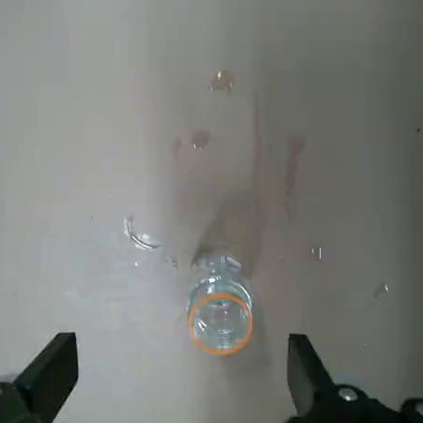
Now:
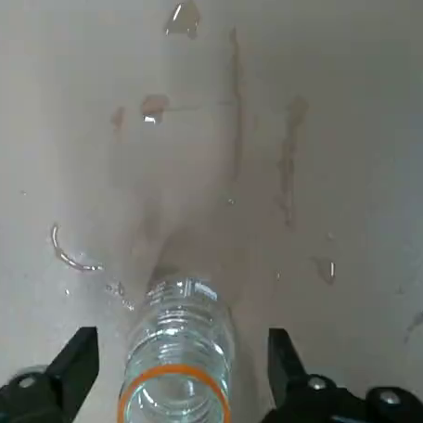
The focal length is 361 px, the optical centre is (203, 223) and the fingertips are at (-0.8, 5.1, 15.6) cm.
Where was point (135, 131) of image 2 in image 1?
[188, 154]
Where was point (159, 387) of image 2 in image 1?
[212, 308]
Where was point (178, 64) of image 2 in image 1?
[218, 110]
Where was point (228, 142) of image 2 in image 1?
[250, 163]
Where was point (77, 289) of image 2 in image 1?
[144, 262]
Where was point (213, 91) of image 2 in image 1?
[241, 129]
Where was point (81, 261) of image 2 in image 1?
[148, 242]
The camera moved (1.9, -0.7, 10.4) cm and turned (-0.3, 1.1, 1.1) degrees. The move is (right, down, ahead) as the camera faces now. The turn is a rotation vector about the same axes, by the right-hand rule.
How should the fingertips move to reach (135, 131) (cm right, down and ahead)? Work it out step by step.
Same point in image 1: (188, 154)
Lens distortion: small
Corrected for the turn = (188, 154) rotated by (0.3, -1.1, -1.1) degrees = (180, 152)
Parallax in x = 180 − 135 = 45 px
Pixels from centre = 180 − 203 = -23 px
Depth = (focal length × move right − pixels from centre × move ahead) / parallax = (361 × 1.9 − (-23) × 10.4) / 45 = (685.9 − (-239.2)) / 45 = 925.1 / 45 = 20.6 cm
Right of the camera = (x − centre x) × depth / focal length = (135 − 203) × 20.6 / 361 = -3.9 cm
Down from the camera = (y − centre y) × depth / focal length = (131 − 223) × 20.6 / 361 = -5.2 cm
Offset = (right, down, depth) − fingertips = (-3.9, -5.2, 20.6) − (-0.8, 5.1, 15.6) = (-3.1, -10.3, 5.0) cm
Between the fingers? no
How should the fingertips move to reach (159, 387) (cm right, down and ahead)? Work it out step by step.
Same point in image 1: (212, 308)
Lens distortion: small
Corrected for the turn = (212, 308) rotated by (0.3, -1.1, -1.1) degrees = (207, 306)
Parallax in y = 306 − 387 = -81 px
Pixels from centre = 306 − 223 = 83 px
Depth = (focal length × move down − pixels from centre × move ahead) / parallax = (361 × (-0.7) − 83 × 10.4) / (-81) = (-252.7 − 863.2) / (-81) = -1115.9 / (-81) = 13.8 cm
Right of the camera = (x − centre x) × depth / focal length = (159 − 203) × 13.8 / 361 = -1.7 cm
Down from the camera = (y − centre y) × depth / focal length = (387 − 223) × 13.8 / 361 = 6.3 cm
Offset = (right, down, depth) − fingertips = (-1.7, 6.3, 13.8) − (-0.8, 5.1, 15.6) = (-0.9, 1.2, -1.8) cm
Between the fingers? maybe
